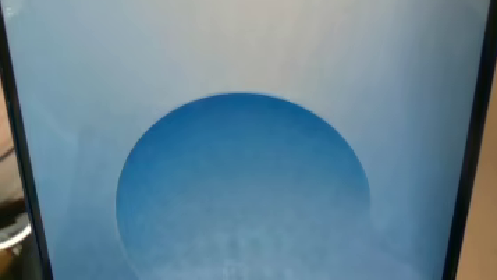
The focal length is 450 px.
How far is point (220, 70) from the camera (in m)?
0.068
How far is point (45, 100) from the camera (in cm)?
7.0
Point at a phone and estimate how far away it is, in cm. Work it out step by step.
Pixel: (247, 63)
Opposite edges: (22, 174), (472, 174)
Size in the image = 472 - 22 = 450 px
Physical size ~ 7.3 cm
Depth = focal length * physical size / size in the image = 450 * 7.3 / 450 = 7.3 cm
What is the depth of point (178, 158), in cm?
7.3
